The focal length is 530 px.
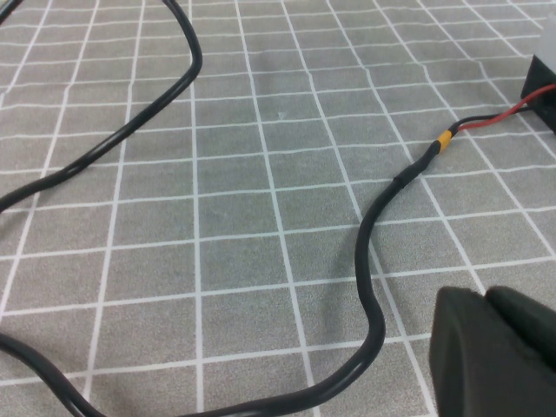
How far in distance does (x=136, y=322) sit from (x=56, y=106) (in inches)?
8.85

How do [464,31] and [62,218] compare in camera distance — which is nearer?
[62,218]

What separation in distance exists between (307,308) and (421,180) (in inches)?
4.73

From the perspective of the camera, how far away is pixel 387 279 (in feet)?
0.893

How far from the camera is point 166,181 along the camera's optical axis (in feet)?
1.116

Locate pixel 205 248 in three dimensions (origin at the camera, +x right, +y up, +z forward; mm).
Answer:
(-42, -19, 296)

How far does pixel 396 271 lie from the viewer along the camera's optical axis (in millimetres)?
275

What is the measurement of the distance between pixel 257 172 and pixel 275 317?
0.114 metres

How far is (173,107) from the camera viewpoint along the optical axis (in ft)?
1.317

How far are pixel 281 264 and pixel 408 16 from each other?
32.6 centimetres

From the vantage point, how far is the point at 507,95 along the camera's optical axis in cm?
39.4

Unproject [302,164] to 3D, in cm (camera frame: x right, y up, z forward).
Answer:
(1.5, 3.2, 34.4)

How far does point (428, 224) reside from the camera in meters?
0.299

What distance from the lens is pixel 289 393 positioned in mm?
231

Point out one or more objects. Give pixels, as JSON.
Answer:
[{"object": "black cable", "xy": [362, 261]}]

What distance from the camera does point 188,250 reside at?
0.970 ft

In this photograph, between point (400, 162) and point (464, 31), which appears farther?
point (464, 31)
